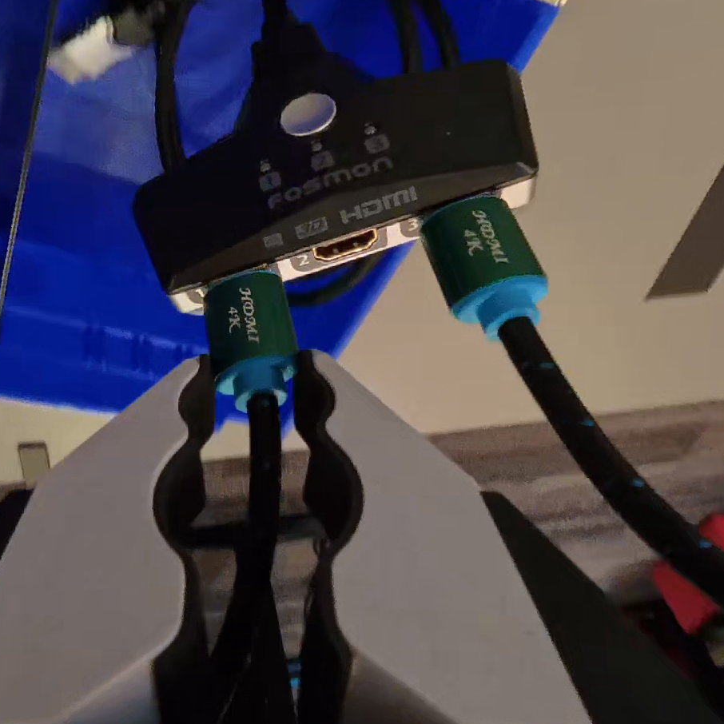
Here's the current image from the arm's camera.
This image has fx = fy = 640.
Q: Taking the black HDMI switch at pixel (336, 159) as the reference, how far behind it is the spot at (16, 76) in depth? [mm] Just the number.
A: 119
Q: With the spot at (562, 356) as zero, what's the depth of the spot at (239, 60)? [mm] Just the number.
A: -211
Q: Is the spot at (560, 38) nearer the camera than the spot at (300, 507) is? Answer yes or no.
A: Yes.
